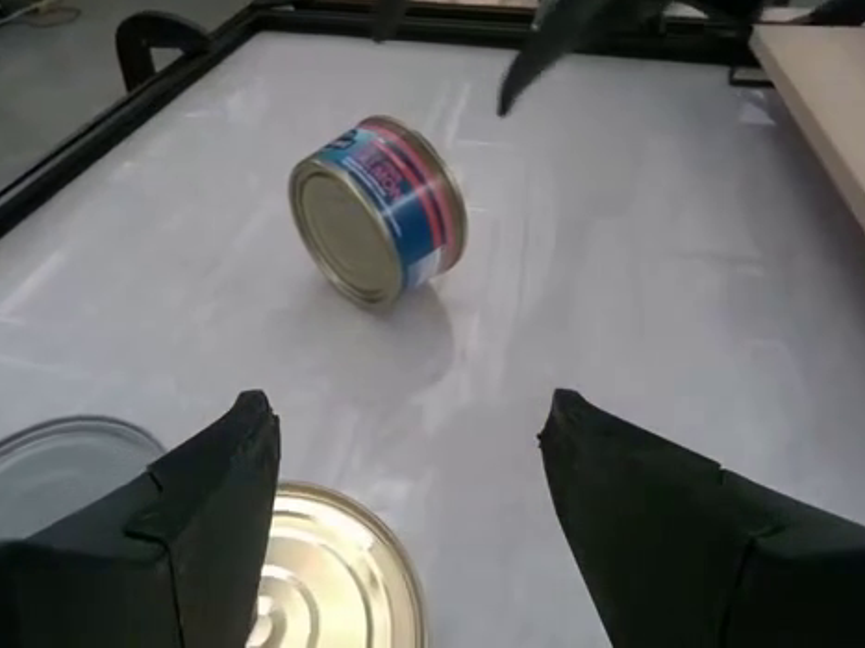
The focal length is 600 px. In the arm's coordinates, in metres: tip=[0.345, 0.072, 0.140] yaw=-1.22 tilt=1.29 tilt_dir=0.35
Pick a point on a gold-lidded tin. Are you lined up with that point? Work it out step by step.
Gold-lidded tin: at (334, 573)
Going straight down, the gripper lands at: (403, 636)
Error right in the picture: about -0.019 m
Error up in the picture: about 0.018 m
Picture right, in the arm's axes = (cos(yaw), sin(yaw)) = (cos(-1.22), sin(-1.22)) = (0.344, -0.939)
Picture up, in the arm's axes = (-sin(yaw), cos(yaw)) = (0.939, 0.344)
Move = error right * picture right + error up * picture up = -0.019 * (0.344, -0.939) + 0.018 * (0.939, 0.344) = (0.010, 0.024) m
New position = tip + move = (0.345, 0.072) + (0.010, 0.024) = (0.355, 0.096) m
Distance to move = sqrt(0.010^2 + 0.024^2) = 0.026 m
Lined up (within 0.02 m)? 0.026 >= 0.02, so no
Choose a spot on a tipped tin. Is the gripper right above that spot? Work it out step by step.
Tipped tin: at (378, 208)
Going straight down, the gripper lands at: (403, 636)
Error right in the picture: about -0.001 m
Error up in the picture: about 0.153 m
Picture right, in the arm's axes = (cos(yaw), sin(yaw)) = (cos(-1.22), sin(-1.22)) = (0.344, -0.939)
Picture up, in the arm's axes = (-sin(yaw), cos(yaw)) = (0.939, 0.344)
Move = error right * picture right + error up * picture up = -0.001 * (0.344, -0.939) + 0.153 * (0.939, 0.344) = (0.143, 0.054) m
New position = tip + move = (0.345, 0.072) + (0.143, 0.054) = (0.488, 0.126) m
Distance to move = sqrt(0.143^2 + 0.054^2) = 0.153 m
Lined up (within 0.02 m)? 0.153 >= 0.02, so no
